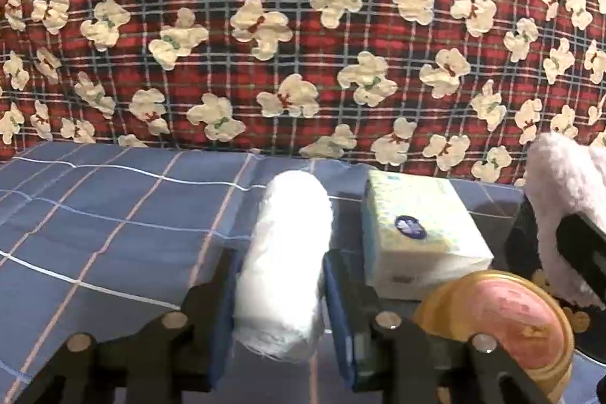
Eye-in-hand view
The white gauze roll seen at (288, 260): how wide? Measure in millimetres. About 27 millimetres.
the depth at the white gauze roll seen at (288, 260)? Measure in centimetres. About 10.6 centimetres.
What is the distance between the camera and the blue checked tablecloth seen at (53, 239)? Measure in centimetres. About 24.4 centimetres.
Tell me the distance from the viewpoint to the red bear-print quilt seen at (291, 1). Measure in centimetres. About 33.8 centimetres.
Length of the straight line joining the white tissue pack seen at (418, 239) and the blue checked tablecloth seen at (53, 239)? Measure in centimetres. About 31.2 centimetres.
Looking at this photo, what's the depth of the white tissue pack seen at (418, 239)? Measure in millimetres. About 214 millimetres.
